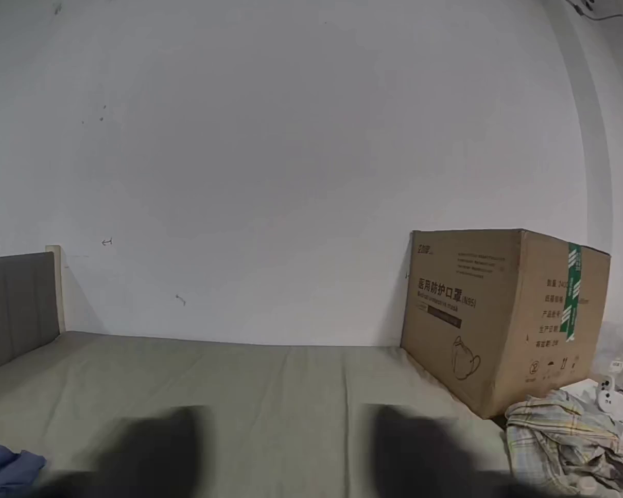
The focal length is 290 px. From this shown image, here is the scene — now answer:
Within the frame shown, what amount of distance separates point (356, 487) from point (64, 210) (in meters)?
1.41

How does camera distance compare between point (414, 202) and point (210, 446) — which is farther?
point (414, 202)

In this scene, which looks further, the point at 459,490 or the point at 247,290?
the point at 247,290

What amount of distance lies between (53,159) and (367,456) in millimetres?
1587

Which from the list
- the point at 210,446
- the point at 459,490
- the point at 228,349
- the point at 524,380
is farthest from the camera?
the point at 228,349

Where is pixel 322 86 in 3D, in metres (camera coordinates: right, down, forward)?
(0.057, -0.676, 1.109)

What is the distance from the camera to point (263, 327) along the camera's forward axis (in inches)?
43.55

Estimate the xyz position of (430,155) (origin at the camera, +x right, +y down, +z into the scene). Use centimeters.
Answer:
(51.6, -41.3, 117.9)

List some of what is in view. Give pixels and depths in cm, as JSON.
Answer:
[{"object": "bed", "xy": [272, 456], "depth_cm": 45.1}]

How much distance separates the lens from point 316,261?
3.725 feet

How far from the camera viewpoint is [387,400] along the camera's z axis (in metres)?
0.70

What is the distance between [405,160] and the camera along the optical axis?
1.17 m

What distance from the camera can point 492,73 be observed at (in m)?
1.19

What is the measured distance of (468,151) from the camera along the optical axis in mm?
1193

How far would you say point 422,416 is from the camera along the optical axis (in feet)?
2.03

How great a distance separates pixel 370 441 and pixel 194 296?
0.83 m

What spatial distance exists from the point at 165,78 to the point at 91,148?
0.43 m

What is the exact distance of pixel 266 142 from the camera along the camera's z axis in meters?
1.09
